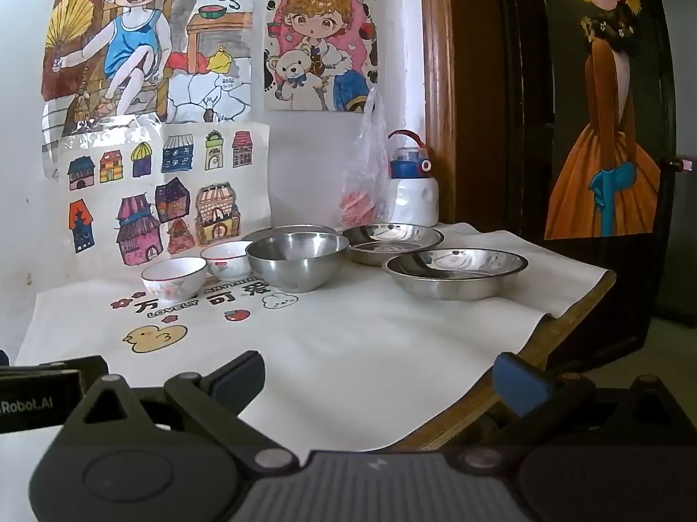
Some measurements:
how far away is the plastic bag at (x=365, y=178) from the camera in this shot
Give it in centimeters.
64.4
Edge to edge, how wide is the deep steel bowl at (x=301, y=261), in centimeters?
10.9
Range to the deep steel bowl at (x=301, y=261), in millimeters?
392
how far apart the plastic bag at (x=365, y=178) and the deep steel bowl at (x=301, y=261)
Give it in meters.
0.303
